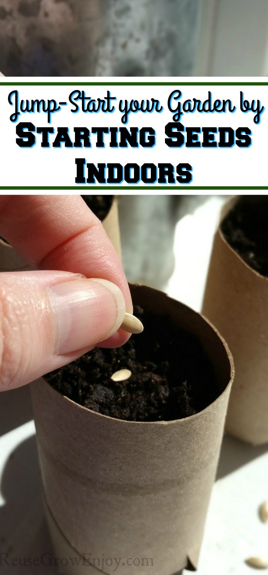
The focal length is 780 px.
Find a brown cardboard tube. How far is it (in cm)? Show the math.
Location: (113, 226)
Edge pixels: (113, 196), (121, 261)
Size in pixels = √((121 - 113)² + (261 - 196)²) = 65 px
Physical size ≈ 1.8 cm
Distance from the camera = focal length × physical size / size in pixels = 780 × 1.8 / 65 = 21.6 cm
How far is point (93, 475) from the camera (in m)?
0.158
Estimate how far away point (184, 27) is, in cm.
22.4
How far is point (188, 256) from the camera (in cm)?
28.7
